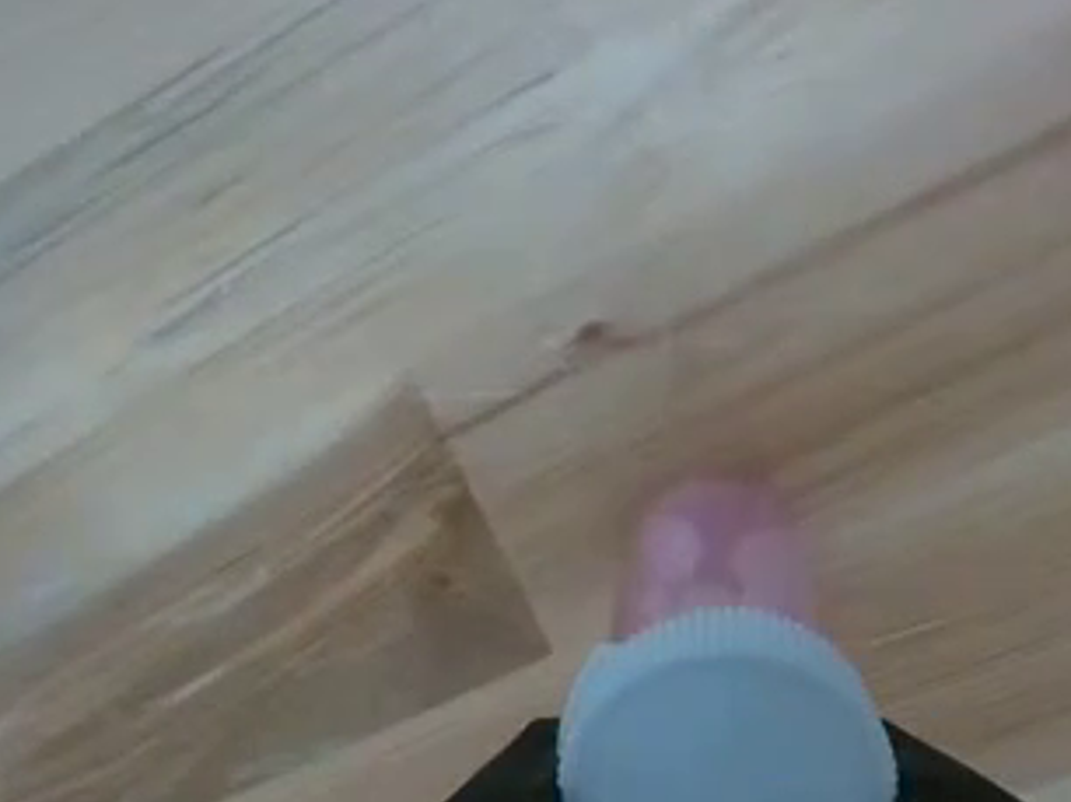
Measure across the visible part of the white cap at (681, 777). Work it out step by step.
True size ≈ 2.5 cm
Endpoints: (561, 777), (894, 777)
Size in pixels = 894 − 561 = 333 px
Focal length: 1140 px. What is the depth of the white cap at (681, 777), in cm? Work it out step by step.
Depth = focal length × true size / size in pixels = 1140 × 2.5 / 333 = 8.6 cm
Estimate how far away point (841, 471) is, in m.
0.144
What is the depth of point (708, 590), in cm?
10.5
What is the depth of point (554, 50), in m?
0.137
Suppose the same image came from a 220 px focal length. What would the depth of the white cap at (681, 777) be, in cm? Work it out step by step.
Depth = focal length × true size / size in pixels = 220 × 2.5 / 333 = 1.7 cm
